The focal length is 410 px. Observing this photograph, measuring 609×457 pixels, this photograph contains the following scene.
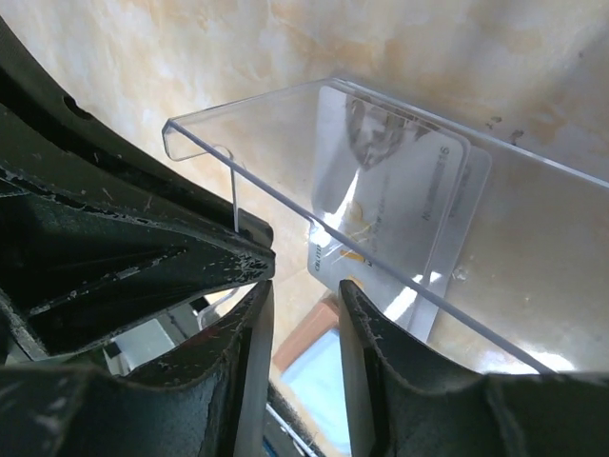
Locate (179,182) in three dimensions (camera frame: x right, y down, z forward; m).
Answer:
(-0.042, -0.015, 0.139)

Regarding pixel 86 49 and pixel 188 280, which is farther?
pixel 86 49

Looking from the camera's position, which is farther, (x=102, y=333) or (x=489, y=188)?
(x=102, y=333)

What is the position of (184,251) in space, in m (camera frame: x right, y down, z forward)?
(-0.040, 0.008, 0.138)

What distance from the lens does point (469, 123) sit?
112 millimetres

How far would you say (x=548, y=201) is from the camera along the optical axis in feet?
0.34

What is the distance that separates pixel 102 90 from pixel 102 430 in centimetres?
32.9

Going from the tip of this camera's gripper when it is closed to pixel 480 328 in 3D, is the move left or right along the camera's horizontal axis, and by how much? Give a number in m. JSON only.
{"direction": "right", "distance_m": 0.058}

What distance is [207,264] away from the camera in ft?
0.47

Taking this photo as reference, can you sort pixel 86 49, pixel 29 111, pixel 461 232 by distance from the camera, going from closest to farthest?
pixel 29 111 < pixel 461 232 < pixel 86 49

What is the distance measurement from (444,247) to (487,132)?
0.04 meters

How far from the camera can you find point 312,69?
5.79 inches

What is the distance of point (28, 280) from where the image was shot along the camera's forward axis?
0.406 feet

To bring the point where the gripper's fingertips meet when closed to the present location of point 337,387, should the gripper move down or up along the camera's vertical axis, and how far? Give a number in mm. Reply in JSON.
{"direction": "down", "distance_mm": 61}

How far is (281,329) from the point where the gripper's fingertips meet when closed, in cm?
11.7

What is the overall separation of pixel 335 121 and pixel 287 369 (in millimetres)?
167

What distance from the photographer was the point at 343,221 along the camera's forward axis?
0.552 ft

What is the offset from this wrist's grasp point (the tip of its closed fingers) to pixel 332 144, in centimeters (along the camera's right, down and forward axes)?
(1.0, -5.3, 0.4)

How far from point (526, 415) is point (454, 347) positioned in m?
0.13

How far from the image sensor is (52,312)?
134 millimetres

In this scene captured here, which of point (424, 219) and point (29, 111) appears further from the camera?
point (424, 219)

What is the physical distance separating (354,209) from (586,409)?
130 mm

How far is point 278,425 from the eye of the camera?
33.7 cm

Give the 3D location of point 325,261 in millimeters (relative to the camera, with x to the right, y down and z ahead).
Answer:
(10, 15, 189)

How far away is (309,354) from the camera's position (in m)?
0.22

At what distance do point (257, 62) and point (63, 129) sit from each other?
3.22 inches

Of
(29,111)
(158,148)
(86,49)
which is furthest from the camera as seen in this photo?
(86,49)
